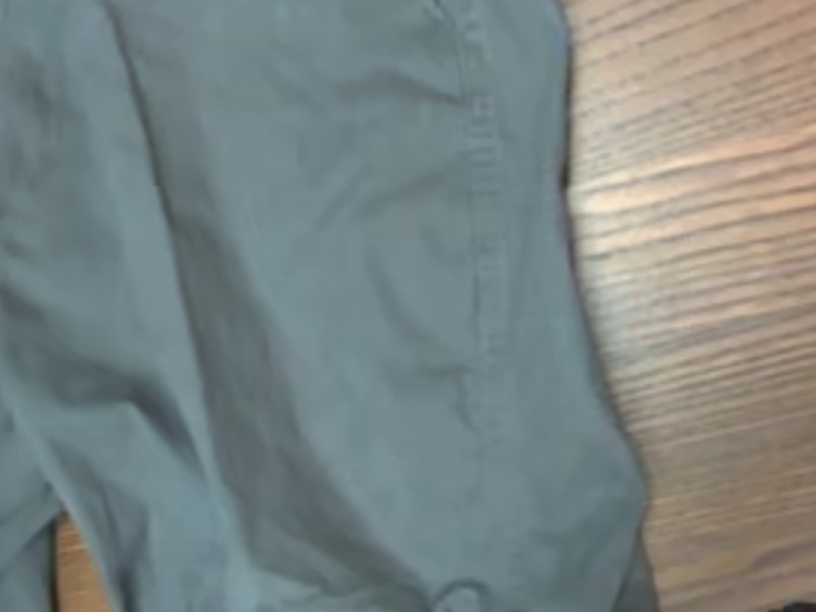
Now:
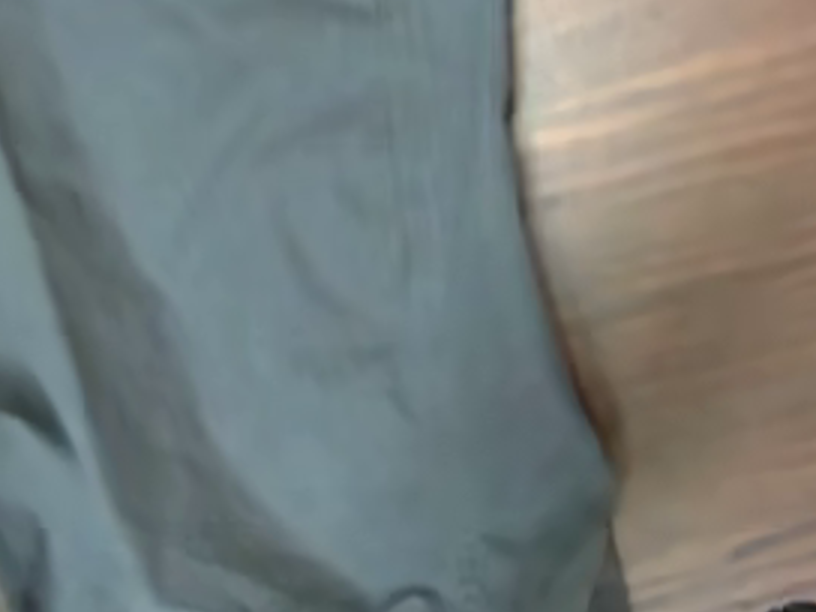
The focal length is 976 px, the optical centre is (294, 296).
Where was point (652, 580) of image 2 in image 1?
[681, 585]
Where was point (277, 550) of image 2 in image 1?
[352, 536]
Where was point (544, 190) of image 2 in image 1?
[596, 246]
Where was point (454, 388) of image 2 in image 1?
[513, 404]
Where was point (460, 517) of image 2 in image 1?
[512, 515]
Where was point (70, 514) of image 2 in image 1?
[174, 498]
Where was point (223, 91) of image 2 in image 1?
[336, 152]
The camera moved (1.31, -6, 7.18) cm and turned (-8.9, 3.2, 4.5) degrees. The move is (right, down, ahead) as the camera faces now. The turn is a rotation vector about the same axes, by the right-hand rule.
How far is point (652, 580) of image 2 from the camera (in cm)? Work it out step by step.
Match in image 1: (681, 585)
Lens distortion: small
Corrected for the turn = (681, 585) rotated by (8.9, -3.2, -4.5) degrees = (623, 395)
Disparity in y = 395 - 580 = -185 px
Pixels from centre = 395 - 296 = 99 px
Depth = (focal length × move down - pixels from centre × move ahead) / disparity = (976 × (-6) - 99 × 7.18) / (-185) = (-5856 - 710.82) / (-185) = -6566.82 / (-185) = 35.5 cm
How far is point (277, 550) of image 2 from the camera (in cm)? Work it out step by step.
Match in image 1: (352, 536)
Lens distortion: small
Corrected for the turn = (352, 536) rotated by (8.9, -3.2, -4.5) degrees = (309, 377)
Disparity in y = 377 - 550 = -173 px
Pixels from centre = 377 - 296 = 81 px
Depth = (focal length × move down - pixels from centre × move ahead) / disparity = (976 × (-6) - 81 × 7.18) / (-173) = (-5856 - 581.58) / (-173) = -6437.58 / (-173) = 37.2 cm
